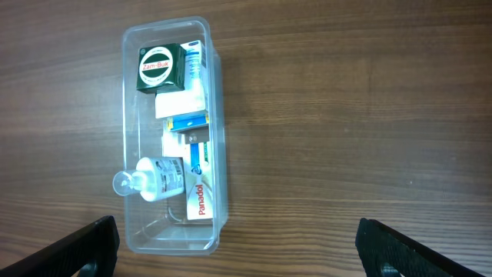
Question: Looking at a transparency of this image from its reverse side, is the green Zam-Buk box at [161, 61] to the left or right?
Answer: right

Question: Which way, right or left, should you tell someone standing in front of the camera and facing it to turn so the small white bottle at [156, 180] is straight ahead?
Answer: right

